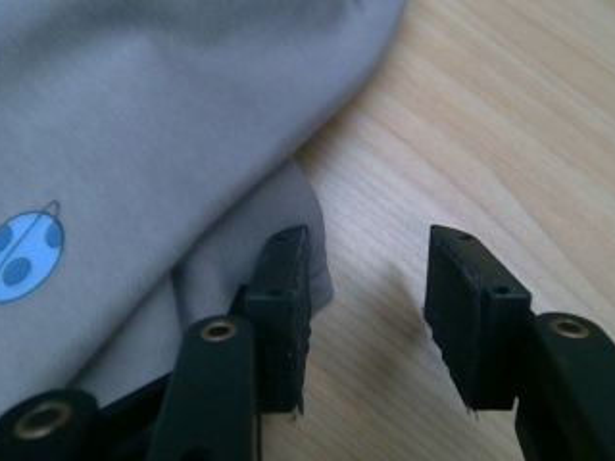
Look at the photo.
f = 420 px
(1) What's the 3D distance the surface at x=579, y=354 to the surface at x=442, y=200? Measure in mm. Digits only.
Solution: 84
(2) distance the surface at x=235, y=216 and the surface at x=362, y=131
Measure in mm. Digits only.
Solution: 55
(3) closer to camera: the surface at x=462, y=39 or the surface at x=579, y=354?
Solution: surface at x=579, y=354
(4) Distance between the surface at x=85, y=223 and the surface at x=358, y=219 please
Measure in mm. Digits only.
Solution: 78
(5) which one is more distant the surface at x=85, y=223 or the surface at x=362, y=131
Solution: surface at x=362, y=131
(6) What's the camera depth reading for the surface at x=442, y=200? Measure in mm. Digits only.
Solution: 138
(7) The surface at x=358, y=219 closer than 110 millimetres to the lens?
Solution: nope
